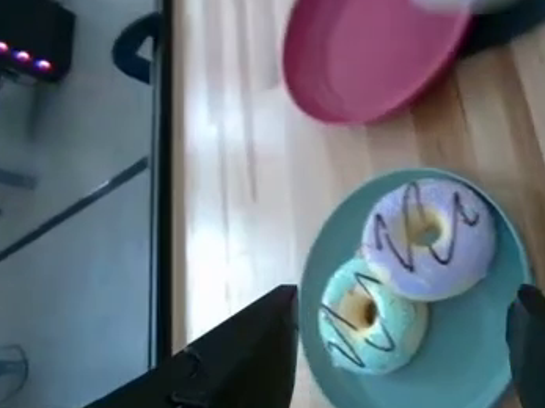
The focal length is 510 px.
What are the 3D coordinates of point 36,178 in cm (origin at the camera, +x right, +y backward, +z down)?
(-147.5, -355.7, -16.0)

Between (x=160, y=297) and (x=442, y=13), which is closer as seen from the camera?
(x=442, y=13)

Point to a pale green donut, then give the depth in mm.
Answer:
(368, 320), 353 mm

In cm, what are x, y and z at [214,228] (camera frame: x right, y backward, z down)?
(-5.7, -54.4, 2.6)

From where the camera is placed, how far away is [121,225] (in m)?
2.613

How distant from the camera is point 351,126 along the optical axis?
17.11 inches

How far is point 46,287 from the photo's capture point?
3.064 m

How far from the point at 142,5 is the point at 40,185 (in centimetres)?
130.8

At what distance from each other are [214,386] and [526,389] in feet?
0.196

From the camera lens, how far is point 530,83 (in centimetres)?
32.0

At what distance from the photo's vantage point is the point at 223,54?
0.613 metres

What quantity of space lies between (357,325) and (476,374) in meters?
0.086

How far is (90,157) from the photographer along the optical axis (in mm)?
3046

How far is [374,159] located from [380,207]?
8.5 centimetres

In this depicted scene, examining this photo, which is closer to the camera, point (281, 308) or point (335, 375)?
point (281, 308)

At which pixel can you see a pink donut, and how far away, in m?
[426,237], 0.312 m

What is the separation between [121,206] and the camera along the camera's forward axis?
104.61 inches

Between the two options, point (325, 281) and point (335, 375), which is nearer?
point (335, 375)

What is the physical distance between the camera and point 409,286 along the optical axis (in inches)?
11.58
